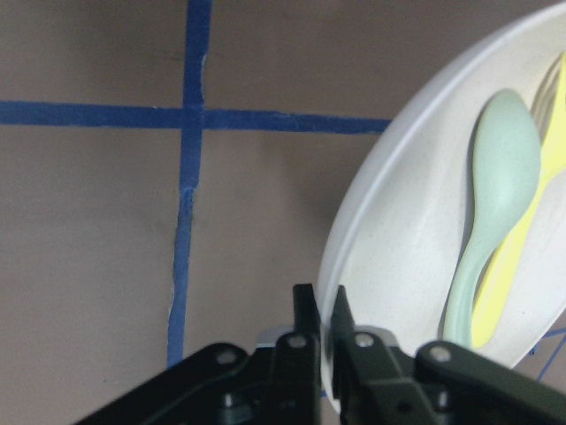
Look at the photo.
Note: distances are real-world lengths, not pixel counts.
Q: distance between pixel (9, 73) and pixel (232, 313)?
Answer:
Roughly 7 inches in a straight line.
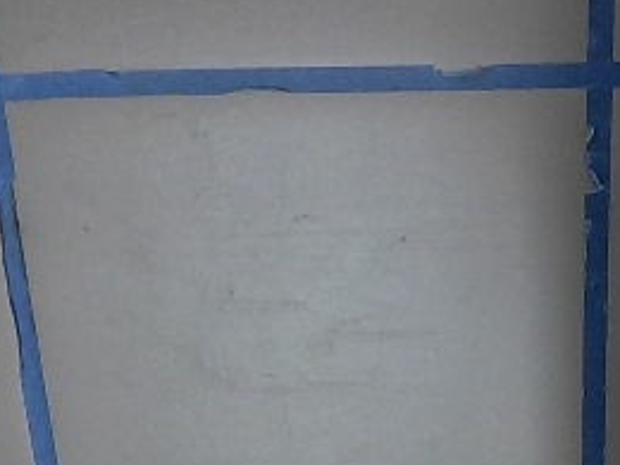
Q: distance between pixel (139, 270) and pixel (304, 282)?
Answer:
Roughly 3 inches in a straight line.
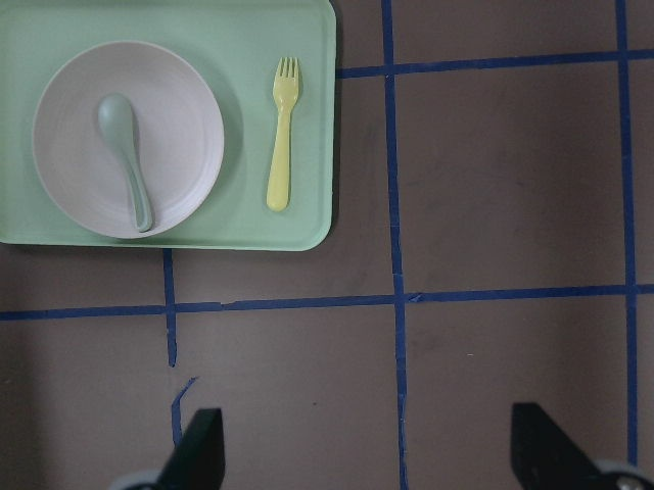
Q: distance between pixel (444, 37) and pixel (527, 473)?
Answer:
Roughly 18 inches in a straight line.
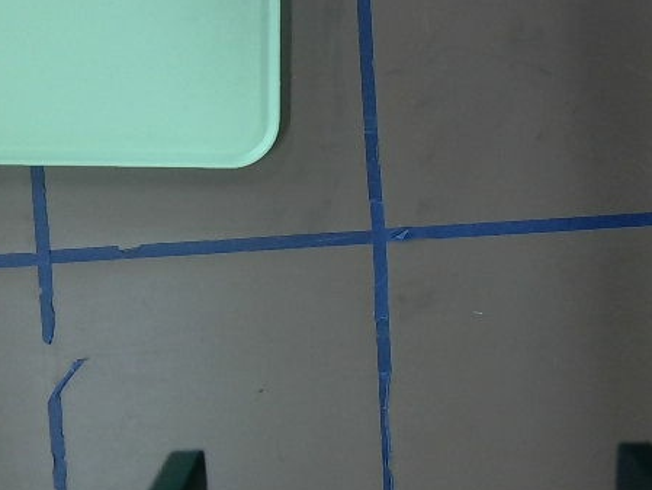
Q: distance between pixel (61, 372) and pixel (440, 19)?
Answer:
Roughly 15 inches in a straight line.
